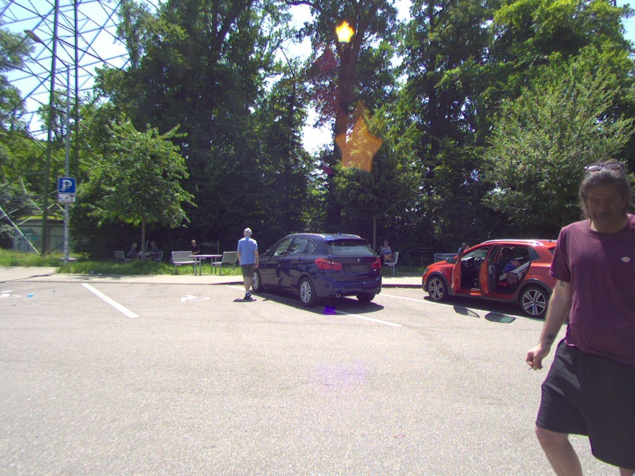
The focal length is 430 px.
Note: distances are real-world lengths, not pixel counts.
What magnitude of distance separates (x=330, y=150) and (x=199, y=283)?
1933 cm

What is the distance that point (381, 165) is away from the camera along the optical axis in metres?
18.5

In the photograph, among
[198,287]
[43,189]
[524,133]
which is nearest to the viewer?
[198,287]

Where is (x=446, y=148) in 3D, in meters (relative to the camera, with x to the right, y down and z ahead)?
(7.55, -5.07, 24.88)

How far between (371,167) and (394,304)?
9318 millimetres

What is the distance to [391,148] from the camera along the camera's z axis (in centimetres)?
1835

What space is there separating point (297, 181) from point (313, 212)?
15.9 feet

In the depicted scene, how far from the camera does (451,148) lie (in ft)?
82.8

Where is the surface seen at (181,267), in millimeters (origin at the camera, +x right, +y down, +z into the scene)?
(-6157, 1316, 19585)

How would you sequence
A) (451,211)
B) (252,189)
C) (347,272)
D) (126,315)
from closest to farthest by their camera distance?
(126,315)
(347,272)
(451,211)
(252,189)

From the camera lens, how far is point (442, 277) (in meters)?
10.1

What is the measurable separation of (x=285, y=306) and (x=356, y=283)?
5.24 feet

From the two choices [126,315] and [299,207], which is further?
[299,207]

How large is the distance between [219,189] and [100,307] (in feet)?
62.3

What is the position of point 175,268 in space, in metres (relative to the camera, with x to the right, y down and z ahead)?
(-6.43, 1.32, 19.61)

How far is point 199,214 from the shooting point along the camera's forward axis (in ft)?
93.8

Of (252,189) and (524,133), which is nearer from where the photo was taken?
(524,133)

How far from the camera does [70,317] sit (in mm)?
7805

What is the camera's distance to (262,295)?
10945mm

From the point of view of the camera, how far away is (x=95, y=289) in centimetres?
1203

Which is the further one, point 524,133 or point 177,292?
point 524,133

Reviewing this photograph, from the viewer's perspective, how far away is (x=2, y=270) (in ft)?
56.4

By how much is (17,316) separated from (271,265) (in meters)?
5.19
